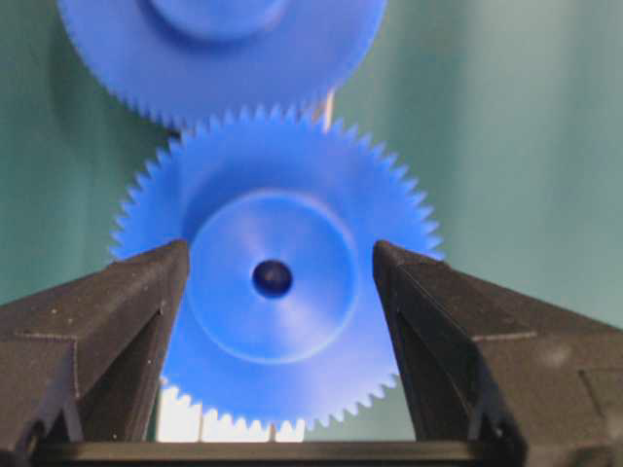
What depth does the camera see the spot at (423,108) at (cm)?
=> Estimated at 26.4cm.
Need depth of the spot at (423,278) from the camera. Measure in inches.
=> Depth: 5.0in.
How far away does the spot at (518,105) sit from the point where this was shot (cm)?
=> Looks like 26.3cm.
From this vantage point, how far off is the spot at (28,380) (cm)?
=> About 8.8cm.
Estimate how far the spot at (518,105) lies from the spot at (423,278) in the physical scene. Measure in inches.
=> 6.4in
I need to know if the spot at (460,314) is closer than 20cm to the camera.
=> yes
